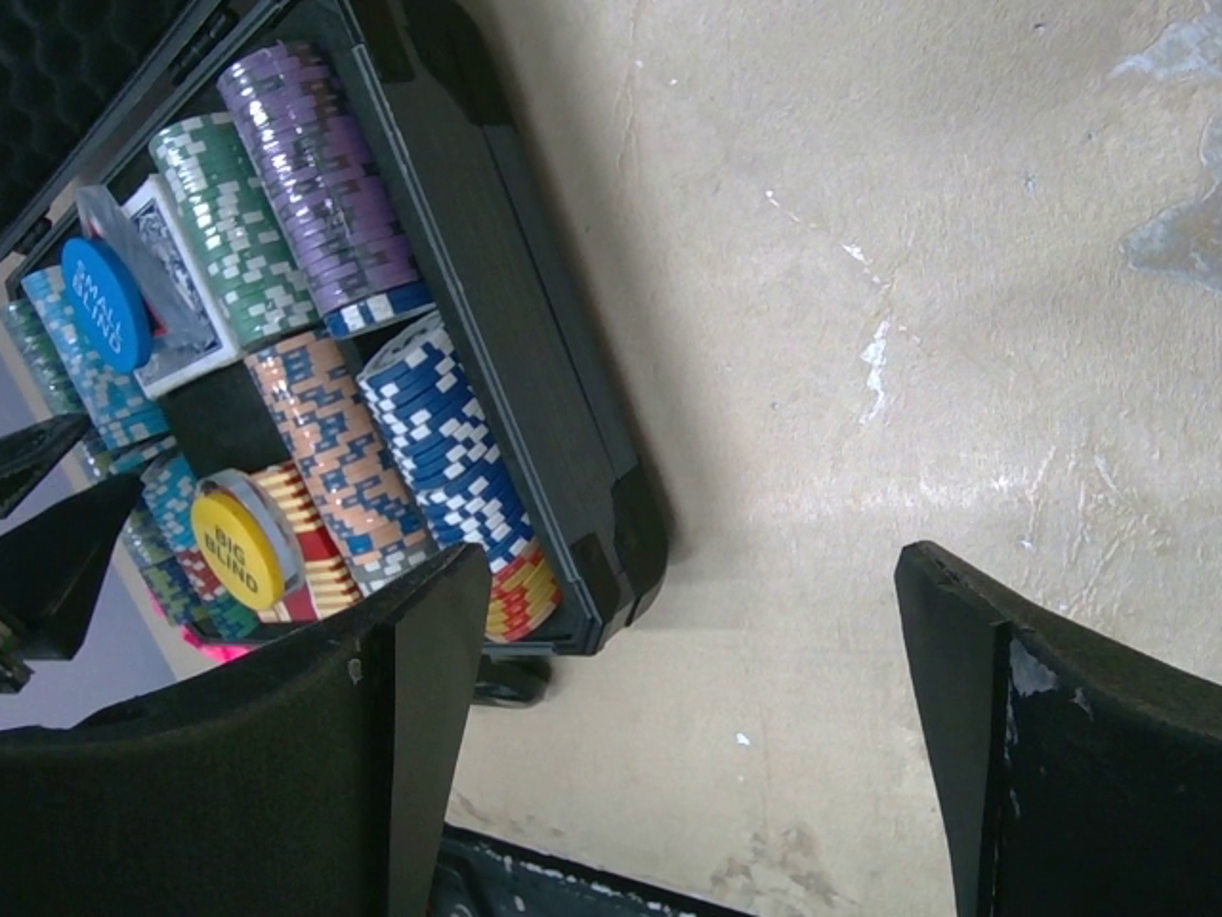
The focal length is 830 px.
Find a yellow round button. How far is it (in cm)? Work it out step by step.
Location: (237, 553)
Edges: (206, 494), (269, 606)
Apparent size = √((269 - 206)² + (606 - 494)²) = 129 px
Physical size ≈ 4.9 cm
Distance = focal length × physical size / apparent size = 830 × 4.9 / 129 = 31.5 cm
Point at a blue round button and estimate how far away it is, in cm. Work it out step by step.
Location: (104, 291)
Edges: (82, 239), (132, 369)
Apparent size = √((132 - 82)² + (369 - 239)²) = 139 px
Physical size ≈ 4.7 cm
Distance = focal length × physical size / apparent size = 830 × 4.7 / 139 = 28.1 cm
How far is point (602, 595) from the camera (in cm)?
25.1
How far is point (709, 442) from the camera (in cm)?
26.7
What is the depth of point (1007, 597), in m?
0.11
